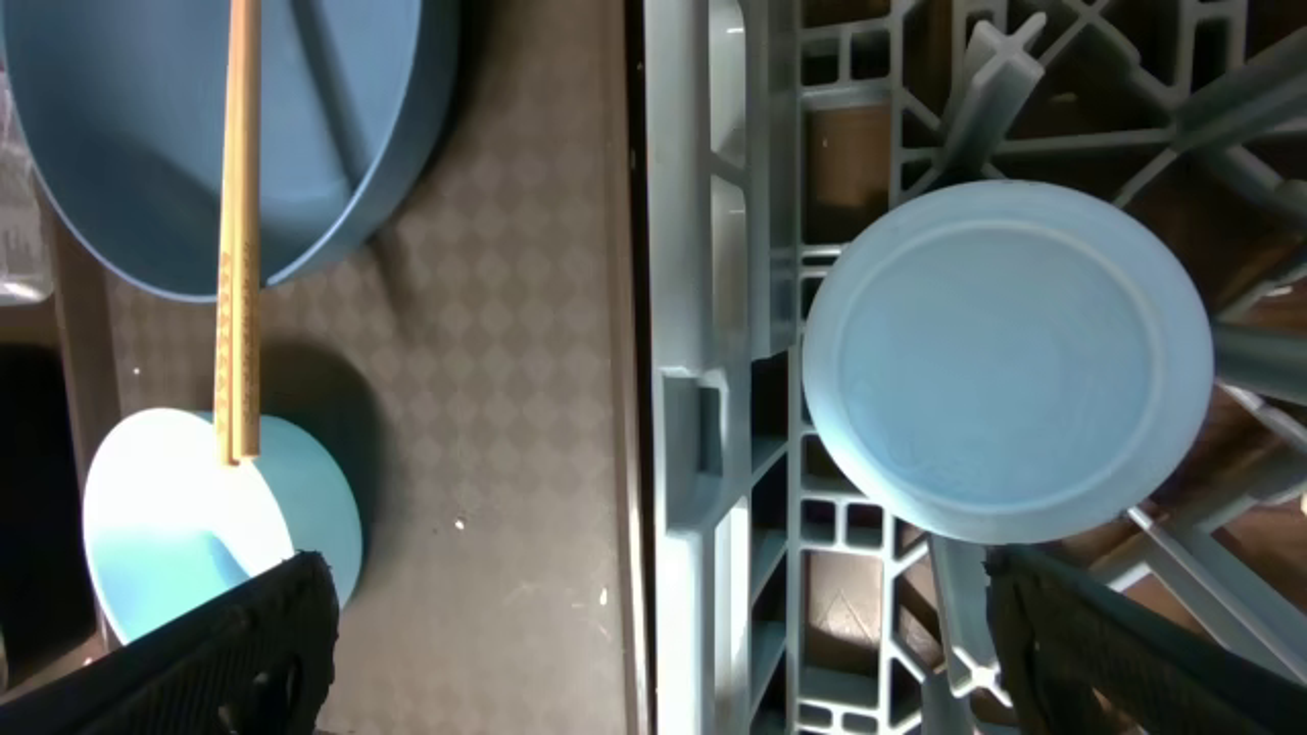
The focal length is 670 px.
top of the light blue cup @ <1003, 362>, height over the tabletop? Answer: Its top is 4.2 inches up.
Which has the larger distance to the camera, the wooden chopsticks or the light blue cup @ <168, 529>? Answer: That's the light blue cup.
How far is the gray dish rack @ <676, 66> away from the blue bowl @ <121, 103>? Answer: Roughly 11.4 inches in a straight line.
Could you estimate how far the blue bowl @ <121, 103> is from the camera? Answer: Estimated at 11.0 inches.
